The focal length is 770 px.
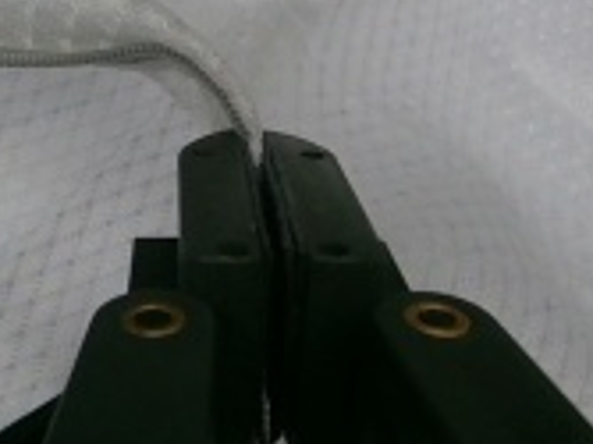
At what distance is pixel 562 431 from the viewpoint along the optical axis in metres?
0.063

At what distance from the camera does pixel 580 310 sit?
0.676ft

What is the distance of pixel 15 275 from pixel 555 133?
14.9cm

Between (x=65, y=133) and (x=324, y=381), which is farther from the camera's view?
(x=65, y=133)

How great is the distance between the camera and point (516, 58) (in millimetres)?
228

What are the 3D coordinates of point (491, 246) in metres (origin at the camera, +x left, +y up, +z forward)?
(-0.049, -0.006, 0.207)

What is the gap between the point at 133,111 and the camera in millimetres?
199

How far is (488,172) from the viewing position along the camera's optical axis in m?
0.214

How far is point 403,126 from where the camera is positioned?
21.4 centimetres

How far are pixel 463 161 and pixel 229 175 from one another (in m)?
0.126

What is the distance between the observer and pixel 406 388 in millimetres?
69

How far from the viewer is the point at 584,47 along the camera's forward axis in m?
0.233

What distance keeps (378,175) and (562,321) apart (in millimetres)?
57

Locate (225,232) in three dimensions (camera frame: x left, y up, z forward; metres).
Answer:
(0.008, -0.001, 0.086)

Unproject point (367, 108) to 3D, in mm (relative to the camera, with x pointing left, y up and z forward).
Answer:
(-18, 31, 214)

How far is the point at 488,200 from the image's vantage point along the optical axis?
8.32 inches

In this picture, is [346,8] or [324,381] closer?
[324,381]

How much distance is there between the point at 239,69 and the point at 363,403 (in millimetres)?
144

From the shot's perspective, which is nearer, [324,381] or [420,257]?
[324,381]

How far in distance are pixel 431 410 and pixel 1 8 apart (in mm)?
140
